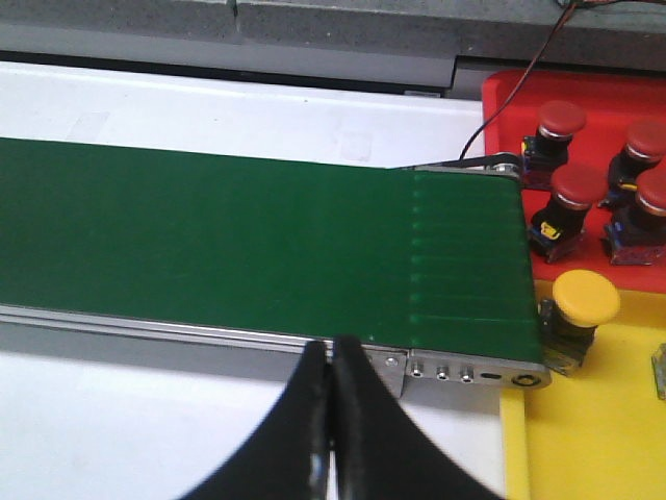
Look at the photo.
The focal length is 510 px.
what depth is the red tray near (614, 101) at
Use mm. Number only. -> 517
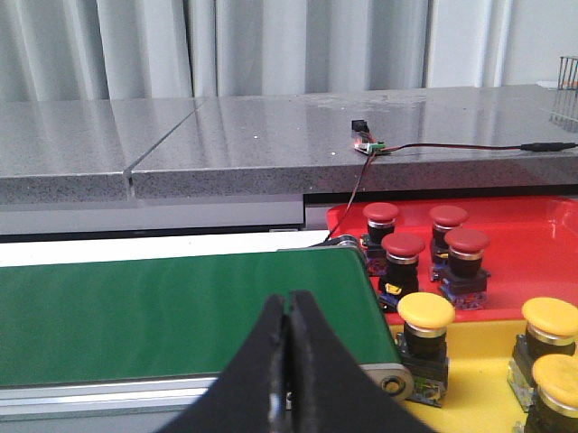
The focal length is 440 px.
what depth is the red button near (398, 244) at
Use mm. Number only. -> 398
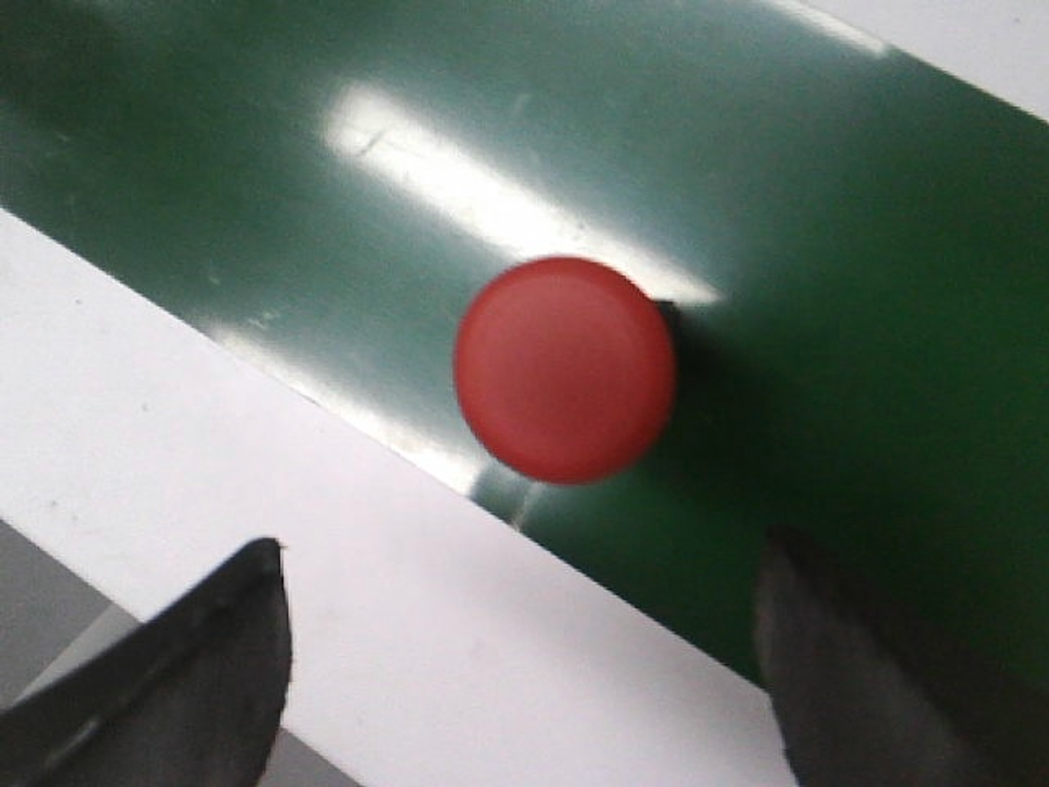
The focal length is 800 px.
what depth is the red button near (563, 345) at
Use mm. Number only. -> 125
